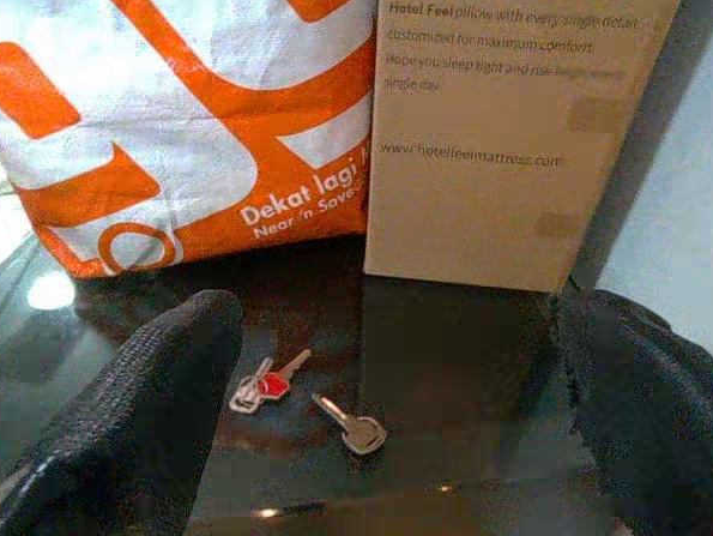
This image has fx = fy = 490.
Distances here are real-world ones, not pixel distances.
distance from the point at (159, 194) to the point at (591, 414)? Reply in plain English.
The vector from the point at (159, 194) to the point at (591, 414) has a length of 0.334 m.
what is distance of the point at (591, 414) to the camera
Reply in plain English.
The estimated depth of the point at (591, 414) from the camera is 0.088 m.
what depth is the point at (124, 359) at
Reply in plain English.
Seen from the camera, the point at (124, 359) lies at a depth of 0.069 m.
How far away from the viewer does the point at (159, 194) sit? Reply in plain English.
From the lens, the point at (159, 194) is about 0.353 m away.
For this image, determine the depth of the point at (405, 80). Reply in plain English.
In camera coordinates, the point at (405, 80) has a depth of 0.307 m.
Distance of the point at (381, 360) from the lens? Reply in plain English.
Seen from the camera, the point at (381, 360) lies at a depth of 0.348 m.
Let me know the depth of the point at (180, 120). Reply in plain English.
From the lens, the point at (180, 120) is about 0.325 m away.
